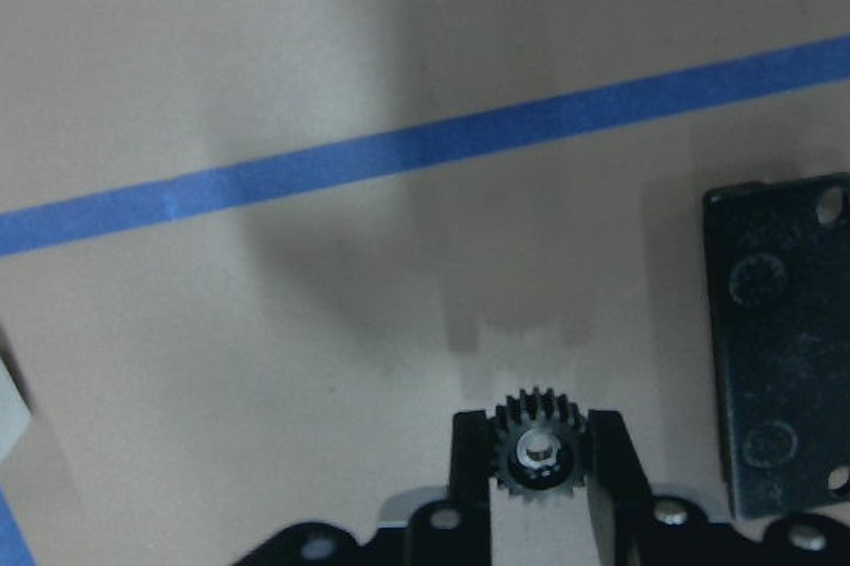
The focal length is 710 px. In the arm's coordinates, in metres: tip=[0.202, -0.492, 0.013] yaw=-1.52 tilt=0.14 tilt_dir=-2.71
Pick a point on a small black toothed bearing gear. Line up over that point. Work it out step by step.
Small black toothed bearing gear: at (541, 456)
Where the gripper would land: (536, 455)
Offset right in the picture ≈ 0.000 m
Offset up in the picture ≈ 0.004 m
Picture right, in the arm's axes = (cos(yaw), sin(yaw)) = (cos(-1.52), sin(-1.52)) = (0.051, -0.999)
Picture up, in the arm's axes = (-sin(yaw), cos(yaw)) = (0.999, 0.051)
Move = offset right × picture right + offset up × picture up = 0.000 × (0.051, -0.999) + 0.004 × (0.999, 0.051) = (0.004, 0.000) m
New position = tip + move = (0.202, -0.492) + (0.004, 0.000) = (0.206, -0.492) m
Length of the move = √(0.004² + 0.000²) = 0.004 m
Lined up to begin with (within 0.02 m)? 0.004 < 0.02, so yes
